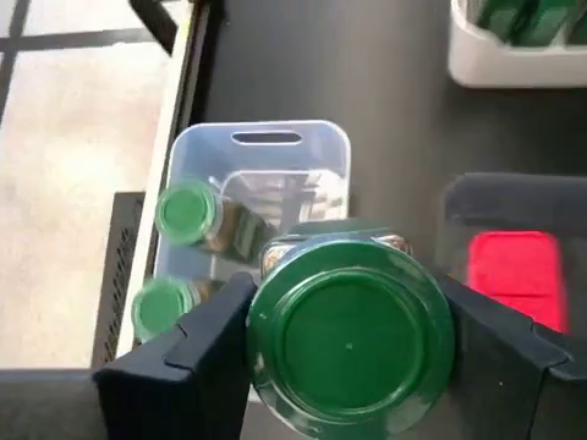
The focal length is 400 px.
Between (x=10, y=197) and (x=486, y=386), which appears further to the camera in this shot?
(x=10, y=197)

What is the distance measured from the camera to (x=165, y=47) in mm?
471

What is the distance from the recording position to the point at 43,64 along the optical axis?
1582mm

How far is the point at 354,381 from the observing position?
79mm

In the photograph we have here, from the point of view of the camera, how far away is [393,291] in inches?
3.03

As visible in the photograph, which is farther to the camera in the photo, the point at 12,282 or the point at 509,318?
the point at 12,282

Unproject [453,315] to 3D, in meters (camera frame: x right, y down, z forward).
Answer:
(0.034, 0.020, 0.082)

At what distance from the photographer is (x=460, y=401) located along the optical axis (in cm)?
8.1

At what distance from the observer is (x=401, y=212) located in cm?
34.7

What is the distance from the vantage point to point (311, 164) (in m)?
0.349

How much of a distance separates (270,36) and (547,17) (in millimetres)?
254

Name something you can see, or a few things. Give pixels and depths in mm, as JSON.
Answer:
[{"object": "green-lidded jar", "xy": [350, 336], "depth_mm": 79}]

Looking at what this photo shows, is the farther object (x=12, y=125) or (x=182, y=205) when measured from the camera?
(x=12, y=125)

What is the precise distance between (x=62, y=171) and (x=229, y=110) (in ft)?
4.140

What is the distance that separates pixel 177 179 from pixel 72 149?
1342 mm

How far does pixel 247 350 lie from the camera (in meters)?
0.082

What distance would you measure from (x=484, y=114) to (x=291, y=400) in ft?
1.142

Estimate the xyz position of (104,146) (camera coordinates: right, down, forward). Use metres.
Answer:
(-0.666, -0.261, 1.410)
